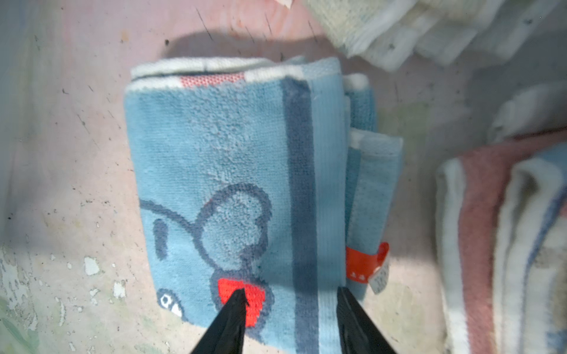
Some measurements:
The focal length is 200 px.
1. What's the sideways correction so the jaws line up with the towel @ (237, 132)?
0.022m left
2. How much do I need to move up or down, in my own frame, to center the gripper on the towel @ (237, 132)?
0.068m up
3. How far back from the lens is the towel @ (237, 132)?
approximately 0.086m
